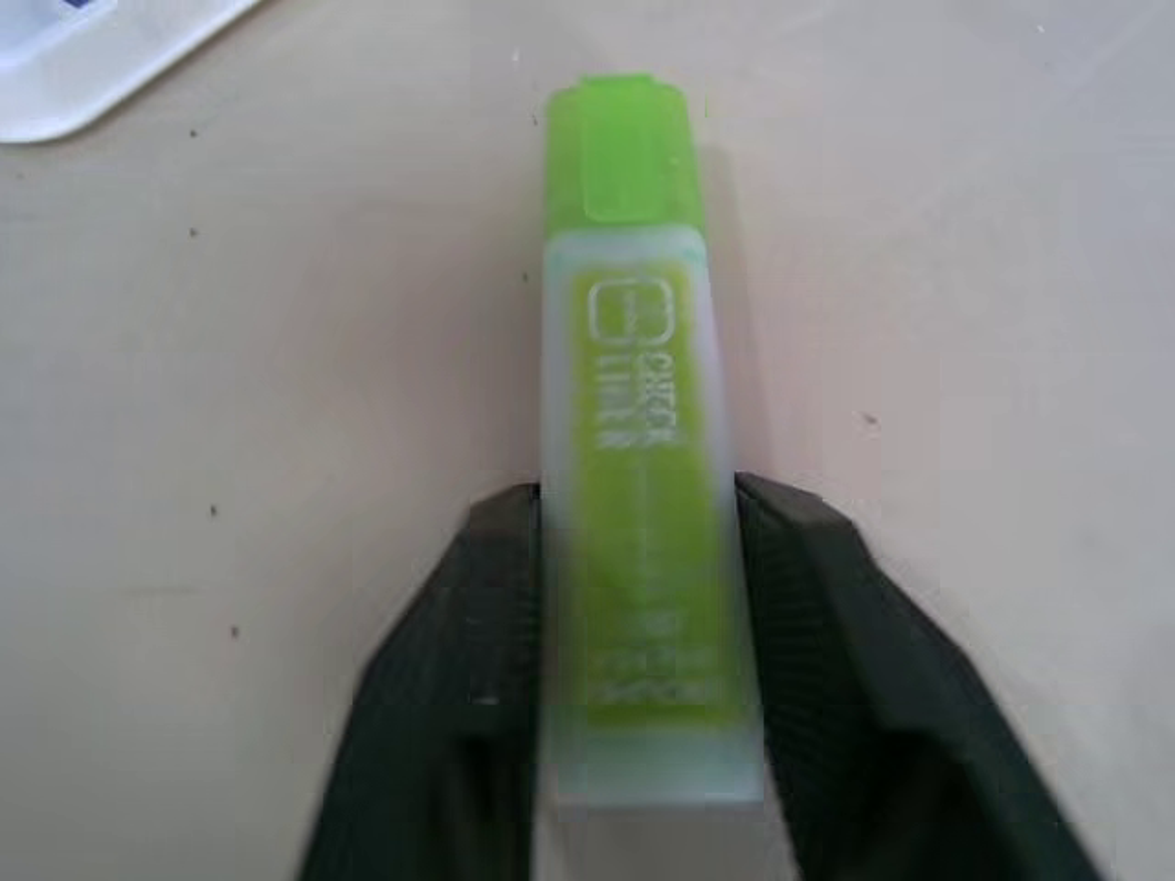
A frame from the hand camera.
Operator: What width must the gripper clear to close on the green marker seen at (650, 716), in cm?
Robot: ~2.3 cm.
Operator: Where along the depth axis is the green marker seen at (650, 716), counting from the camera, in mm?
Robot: ~78 mm.
